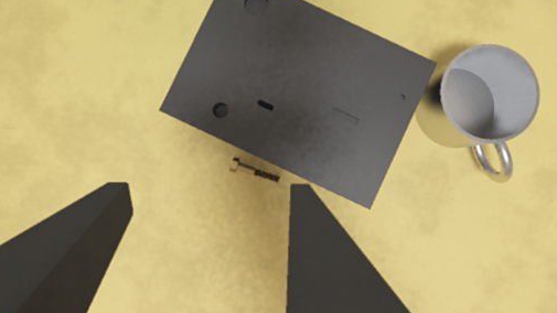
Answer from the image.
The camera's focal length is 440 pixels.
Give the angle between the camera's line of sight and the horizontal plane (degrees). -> 87
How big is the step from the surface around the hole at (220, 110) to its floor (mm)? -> 18
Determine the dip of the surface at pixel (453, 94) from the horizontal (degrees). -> 0
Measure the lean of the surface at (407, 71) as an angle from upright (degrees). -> 90
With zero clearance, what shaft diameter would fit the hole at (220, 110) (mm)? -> 13
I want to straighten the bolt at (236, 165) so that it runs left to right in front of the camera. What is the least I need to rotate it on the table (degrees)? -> 19
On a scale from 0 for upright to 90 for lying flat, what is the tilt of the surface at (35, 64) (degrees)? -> 90
